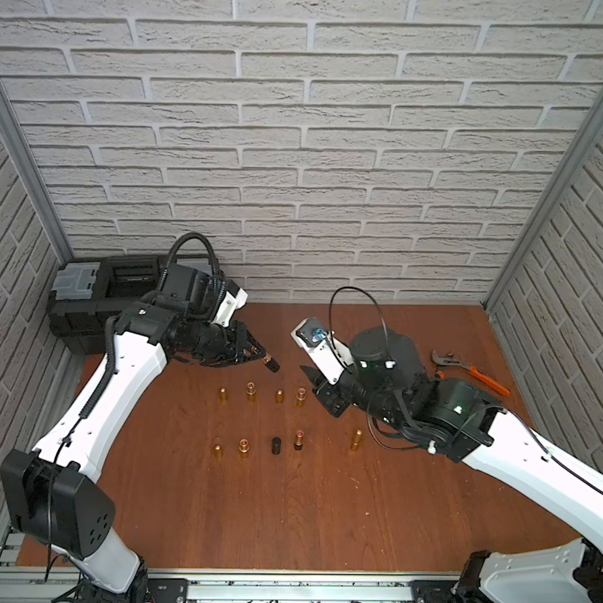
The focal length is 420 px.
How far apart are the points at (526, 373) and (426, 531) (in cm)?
54.5
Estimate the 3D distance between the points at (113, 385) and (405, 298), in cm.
98.9
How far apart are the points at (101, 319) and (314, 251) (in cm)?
57.2
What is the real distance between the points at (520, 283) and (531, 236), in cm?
13.6
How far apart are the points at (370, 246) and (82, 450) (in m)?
0.91
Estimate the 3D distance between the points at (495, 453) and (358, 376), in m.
0.16
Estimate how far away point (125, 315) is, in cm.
57.0
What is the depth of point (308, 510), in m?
0.86
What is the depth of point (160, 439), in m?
0.96
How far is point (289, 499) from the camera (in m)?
0.88
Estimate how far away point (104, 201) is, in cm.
102.4
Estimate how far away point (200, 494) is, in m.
0.88
